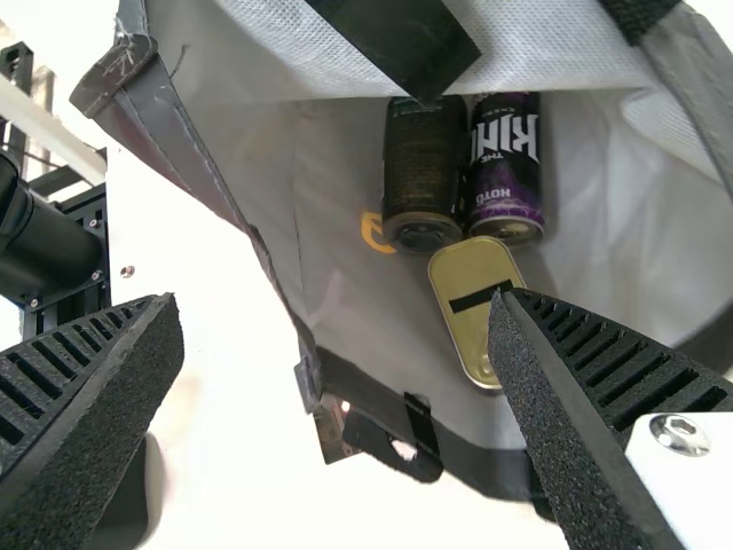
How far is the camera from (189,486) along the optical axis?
334mm

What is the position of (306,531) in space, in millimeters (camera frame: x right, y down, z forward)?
(-41, 174, 303)

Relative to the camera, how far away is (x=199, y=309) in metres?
0.398

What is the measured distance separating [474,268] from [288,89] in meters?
0.186

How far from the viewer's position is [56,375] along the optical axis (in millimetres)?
79

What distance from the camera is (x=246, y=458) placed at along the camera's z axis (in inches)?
13.10

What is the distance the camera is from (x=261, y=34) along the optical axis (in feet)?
0.455

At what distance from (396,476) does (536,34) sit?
0.893 feet

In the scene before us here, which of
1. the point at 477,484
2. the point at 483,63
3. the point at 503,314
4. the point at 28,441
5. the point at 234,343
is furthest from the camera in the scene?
the point at 234,343

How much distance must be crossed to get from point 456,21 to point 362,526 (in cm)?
29.5

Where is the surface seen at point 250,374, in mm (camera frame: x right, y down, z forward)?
(-94, 80, 361)

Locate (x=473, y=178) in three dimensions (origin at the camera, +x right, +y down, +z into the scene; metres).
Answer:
(0.079, -0.071, 0.333)

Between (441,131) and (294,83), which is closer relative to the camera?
(294,83)

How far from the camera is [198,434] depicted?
349 millimetres

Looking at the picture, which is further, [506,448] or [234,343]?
[234,343]

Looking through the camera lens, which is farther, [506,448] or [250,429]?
[250,429]

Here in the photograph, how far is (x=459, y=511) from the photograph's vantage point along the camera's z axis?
0.939 feet

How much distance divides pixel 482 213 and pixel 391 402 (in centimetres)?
15.9

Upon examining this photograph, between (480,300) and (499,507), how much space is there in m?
0.131

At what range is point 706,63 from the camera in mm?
118

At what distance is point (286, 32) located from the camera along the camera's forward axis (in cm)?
13.5

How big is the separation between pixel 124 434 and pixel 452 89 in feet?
0.433

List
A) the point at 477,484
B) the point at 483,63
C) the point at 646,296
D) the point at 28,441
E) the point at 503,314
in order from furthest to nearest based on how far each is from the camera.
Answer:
the point at 646,296 > the point at 477,484 > the point at 483,63 > the point at 503,314 > the point at 28,441
